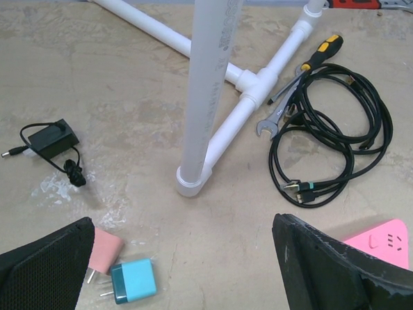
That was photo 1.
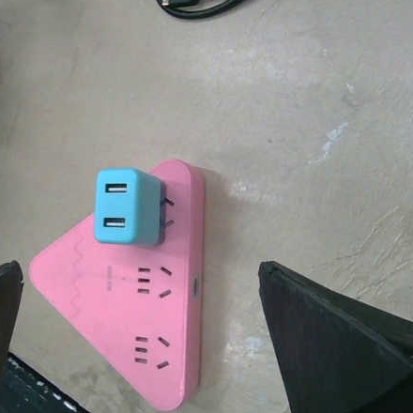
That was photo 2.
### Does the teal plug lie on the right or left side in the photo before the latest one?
left

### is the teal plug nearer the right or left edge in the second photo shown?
left

